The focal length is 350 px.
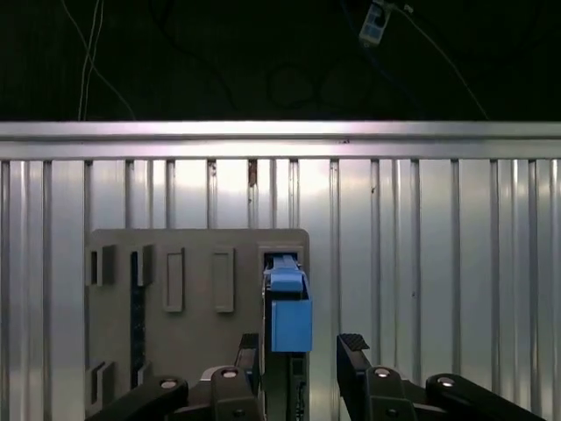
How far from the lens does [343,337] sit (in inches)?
6.02

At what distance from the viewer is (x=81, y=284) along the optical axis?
13.16 inches

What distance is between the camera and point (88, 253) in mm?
305

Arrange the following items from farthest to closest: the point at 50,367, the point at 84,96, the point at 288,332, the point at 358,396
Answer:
the point at 84,96 → the point at 50,367 → the point at 288,332 → the point at 358,396

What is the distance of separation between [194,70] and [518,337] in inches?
45.39

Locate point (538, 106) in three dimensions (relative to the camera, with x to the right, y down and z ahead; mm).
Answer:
(906, -376, 1197)

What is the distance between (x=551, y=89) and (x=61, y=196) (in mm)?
1507

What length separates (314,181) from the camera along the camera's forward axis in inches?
13.42

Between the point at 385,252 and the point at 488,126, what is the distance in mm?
161

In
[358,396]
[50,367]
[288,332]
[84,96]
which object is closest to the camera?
[358,396]

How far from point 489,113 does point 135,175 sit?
1255 mm

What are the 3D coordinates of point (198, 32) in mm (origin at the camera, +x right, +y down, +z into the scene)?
(-271, -618, 1171)

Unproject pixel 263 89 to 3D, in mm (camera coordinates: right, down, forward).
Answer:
(-51, -423, 1172)

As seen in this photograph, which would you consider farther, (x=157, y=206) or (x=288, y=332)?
(x=157, y=206)

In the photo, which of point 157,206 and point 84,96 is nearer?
point 157,206

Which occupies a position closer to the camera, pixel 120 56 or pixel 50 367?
pixel 50 367

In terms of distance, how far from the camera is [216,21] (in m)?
1.171

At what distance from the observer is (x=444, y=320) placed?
1.120 ft

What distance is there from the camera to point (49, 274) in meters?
0.335

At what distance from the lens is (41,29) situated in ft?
3.844

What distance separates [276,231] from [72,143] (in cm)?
21.7

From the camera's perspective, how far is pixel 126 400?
9.7 cm

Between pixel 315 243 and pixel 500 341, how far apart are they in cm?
21.0
